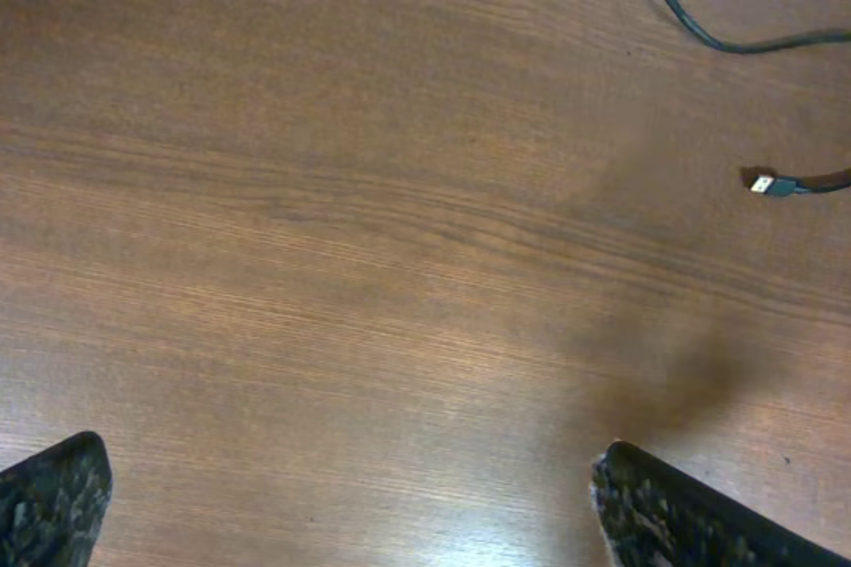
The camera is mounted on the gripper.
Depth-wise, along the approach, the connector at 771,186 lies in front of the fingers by 31 centimetres.
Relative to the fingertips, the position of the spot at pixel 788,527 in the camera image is lower.
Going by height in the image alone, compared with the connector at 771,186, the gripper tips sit lower.
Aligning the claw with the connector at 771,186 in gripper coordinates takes 31 centimetres to the right and 3 centimetres down.
